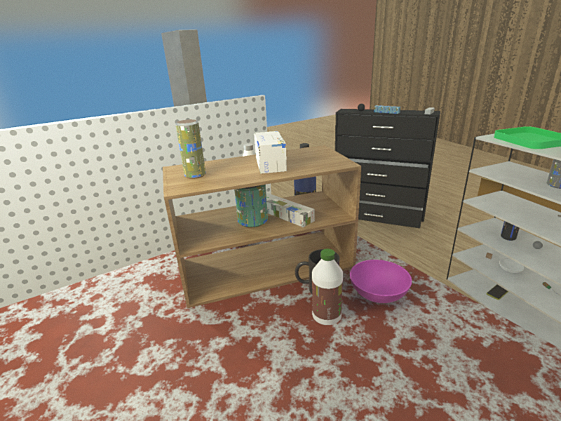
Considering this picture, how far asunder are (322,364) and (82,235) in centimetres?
98.7

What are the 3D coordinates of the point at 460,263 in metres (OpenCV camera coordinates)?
(1.146, 0.337, 2.205)

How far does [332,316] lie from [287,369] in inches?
6.39

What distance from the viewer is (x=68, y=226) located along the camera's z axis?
3.963 ft

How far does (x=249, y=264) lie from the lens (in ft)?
3.384

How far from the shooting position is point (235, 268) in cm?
101.9

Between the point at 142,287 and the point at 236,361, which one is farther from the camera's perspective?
the point at 142,287

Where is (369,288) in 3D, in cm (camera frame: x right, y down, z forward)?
(23.7, 20.5, 91.6)

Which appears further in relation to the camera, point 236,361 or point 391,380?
point 236,361

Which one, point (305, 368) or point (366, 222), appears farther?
point (366, 222)

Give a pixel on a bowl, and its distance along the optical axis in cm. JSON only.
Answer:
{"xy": [380, 281], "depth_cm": 93.6}

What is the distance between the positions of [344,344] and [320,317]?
0.080 meters

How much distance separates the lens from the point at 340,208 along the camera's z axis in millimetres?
1002

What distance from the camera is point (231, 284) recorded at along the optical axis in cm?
95.1

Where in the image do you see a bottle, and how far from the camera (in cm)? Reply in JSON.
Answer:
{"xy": [327, 289], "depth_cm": 76.5}

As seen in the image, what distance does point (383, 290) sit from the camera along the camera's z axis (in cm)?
90.3

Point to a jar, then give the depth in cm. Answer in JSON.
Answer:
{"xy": [252, 205], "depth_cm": 89.0}

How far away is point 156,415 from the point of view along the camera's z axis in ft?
2.062

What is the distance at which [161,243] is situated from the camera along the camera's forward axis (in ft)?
4.665

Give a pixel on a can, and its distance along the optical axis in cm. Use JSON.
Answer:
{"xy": [191, 148], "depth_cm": 80.8}

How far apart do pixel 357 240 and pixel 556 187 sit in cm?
103.8
